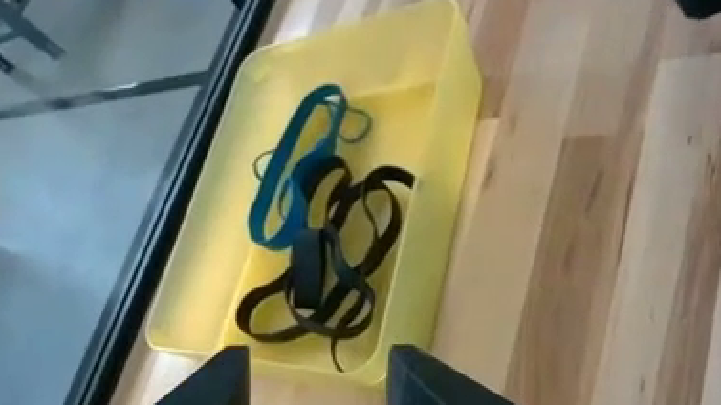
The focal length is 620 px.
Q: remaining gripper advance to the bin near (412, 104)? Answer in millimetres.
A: Approximately 381 millimetres
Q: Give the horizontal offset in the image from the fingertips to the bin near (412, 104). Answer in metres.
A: Right by 0.092 metres
